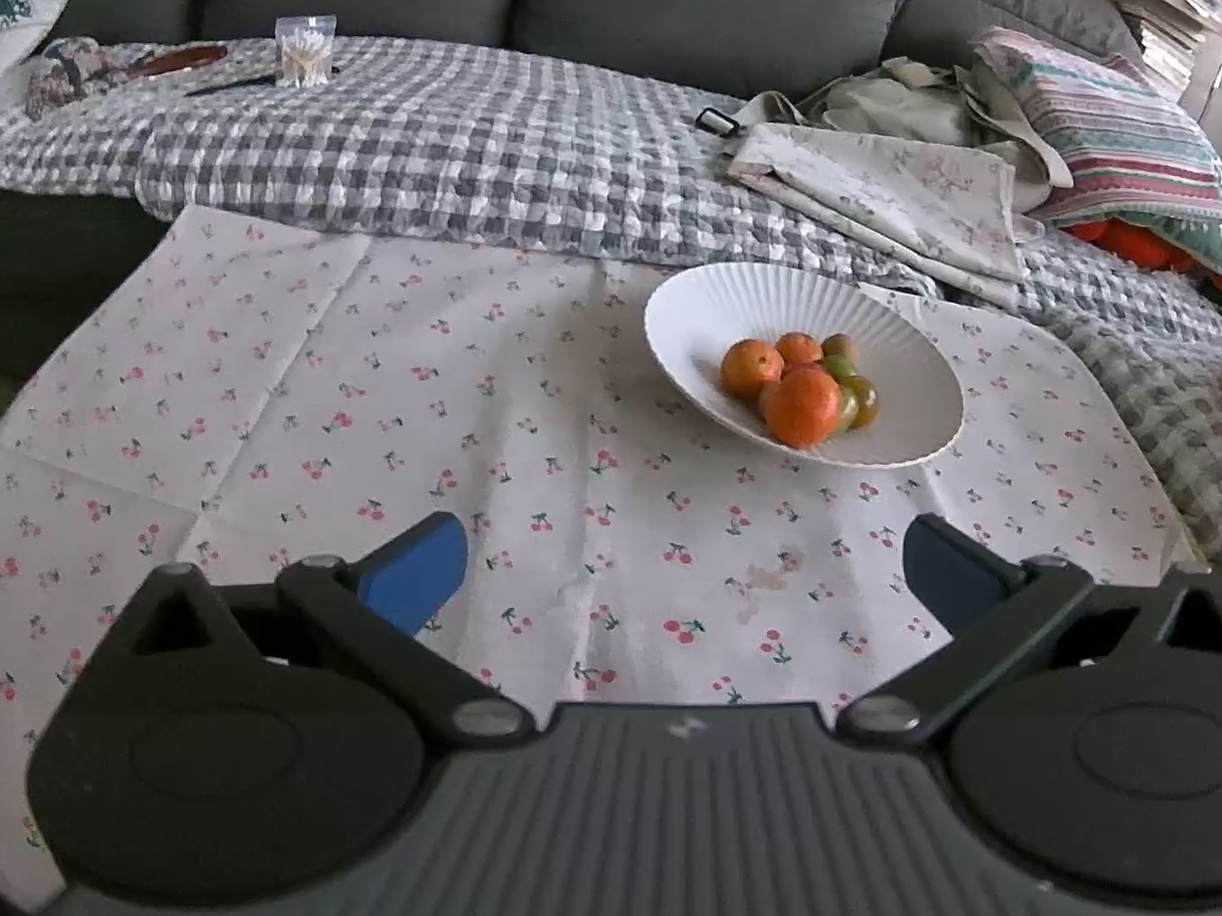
[request] How wide do my fingers need to spread to hold the big orange at 801,408?
1) 11 mm
2) 84 mm
3) 43 mm
4) 22 mm
[reply] 3
[request] Which has the larger distance to the camera, the white ribbed bowl at 711,306 or the striped pillow at 1143,163?
1) the white ribbed bowl
2) the striped pillow
[reply] 2
[request] whats closer to the camera the grey checked blanket at 430,138 or the cherry-print cloth at 274,395
1) the cherry-print cloth
2) the grey checked blanket
[reply] 1
[request] How much is the distance from the big orange at 801,408 to the grey checked blanket at 430,138?
1) 243 mm
2) 396 mm
3) 149 mm
4) 647 mm
[reply] 2
[request] Next, the distance between the cherry-print cloth at 274,395 and the white ribbed bowl at 711,306.
1) 292 mm
2) 153 mm
[reply] 1
